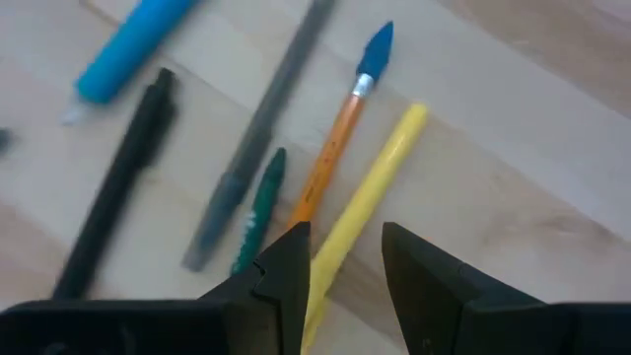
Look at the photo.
1. What is the distance between the camera and pixel (289,20)?
1) 0.142 metres 2) 0.249 metres
1)
2. From pixel (34,144), how far is pixel (494,75)?
1) 0.205 metres 2) 0.098 metres
1)
3. Taking depth into account, what's the distance between pixel (289,20) and pixel (43,156)?
1) 0.038 metres 2) 0.125 metres 3) 0.228 metres 4) 0.069 metres
2)
4. Find the distance between pixel (43,156) and the camera.
1) 0.141 metres 2) 0.679 metres 3) 0.310 metres
1)
5. Depth of pixel (29,236) from the viewer?
1) 0.238 metres 2) 0.046 metres 3) 0.080 metres 4) 0.138 metres
4)
6. What distance separates pixel (494,75) from the camera?
1) 0.075 metres 2) 0.244 metres 3) 0.136 metres 4) 0.438 metres
3)
